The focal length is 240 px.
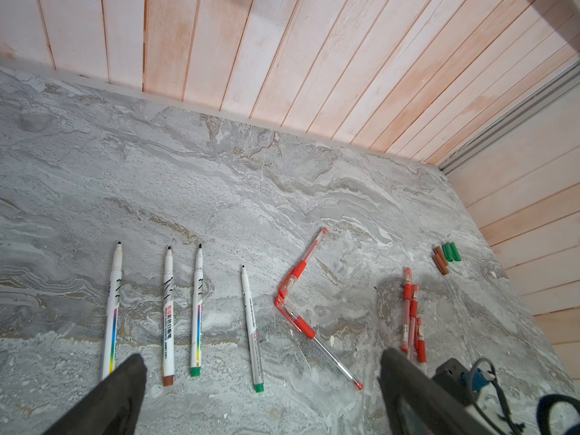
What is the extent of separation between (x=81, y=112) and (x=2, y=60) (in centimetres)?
11.8

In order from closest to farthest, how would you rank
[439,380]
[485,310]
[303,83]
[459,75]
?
1. [439,380]
2. [303,83]
3. [485,310]
4. [459,75]

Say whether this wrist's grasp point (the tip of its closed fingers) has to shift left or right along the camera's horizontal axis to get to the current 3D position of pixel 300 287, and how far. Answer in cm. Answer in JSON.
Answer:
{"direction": "right", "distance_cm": 2.5}

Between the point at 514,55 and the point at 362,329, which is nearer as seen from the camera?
the point at 362,329

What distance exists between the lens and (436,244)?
1.944 ft

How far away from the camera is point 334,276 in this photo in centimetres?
38.9

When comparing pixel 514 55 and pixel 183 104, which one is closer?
pixel 183 104

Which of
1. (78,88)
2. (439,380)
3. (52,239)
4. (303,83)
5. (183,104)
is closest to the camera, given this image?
(52,239)

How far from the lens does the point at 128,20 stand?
0.326m

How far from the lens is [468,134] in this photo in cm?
79.5

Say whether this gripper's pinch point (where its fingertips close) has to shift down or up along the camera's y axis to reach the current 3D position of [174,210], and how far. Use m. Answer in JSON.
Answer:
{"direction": "up", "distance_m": 0.062}

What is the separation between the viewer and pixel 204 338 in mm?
252

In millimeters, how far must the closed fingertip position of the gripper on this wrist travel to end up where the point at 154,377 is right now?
190

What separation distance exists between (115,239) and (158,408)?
16.6 cm

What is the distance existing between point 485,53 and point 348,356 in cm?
64.2

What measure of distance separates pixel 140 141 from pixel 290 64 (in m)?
0.295

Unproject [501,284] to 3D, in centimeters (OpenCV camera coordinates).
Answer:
(50.8, 15.4, 65.3)

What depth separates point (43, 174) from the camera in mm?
244

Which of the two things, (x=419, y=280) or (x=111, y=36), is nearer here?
(x=111, y=36)

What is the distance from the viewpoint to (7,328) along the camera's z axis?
0.175m

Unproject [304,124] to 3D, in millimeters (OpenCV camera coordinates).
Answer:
(29, -197, 575)

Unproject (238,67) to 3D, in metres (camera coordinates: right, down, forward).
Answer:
(-0.093, -0.245, 0.428)

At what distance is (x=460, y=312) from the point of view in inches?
20.09

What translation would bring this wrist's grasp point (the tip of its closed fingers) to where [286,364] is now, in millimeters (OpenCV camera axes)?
(6, 109, 193)

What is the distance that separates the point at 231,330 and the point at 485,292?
23.50 inches

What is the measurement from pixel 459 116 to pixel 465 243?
0.318 m

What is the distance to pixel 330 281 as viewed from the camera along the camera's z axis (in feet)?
1.249
